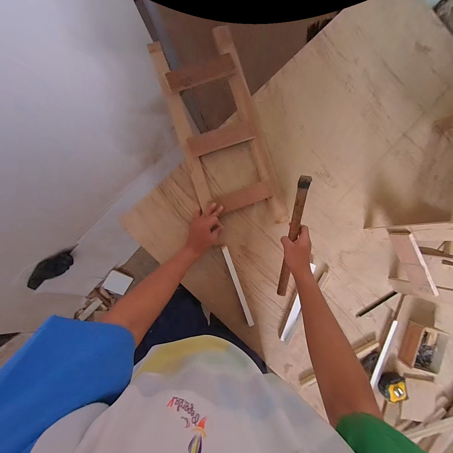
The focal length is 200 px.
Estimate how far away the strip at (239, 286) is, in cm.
60.8
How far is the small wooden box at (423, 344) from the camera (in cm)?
67.1
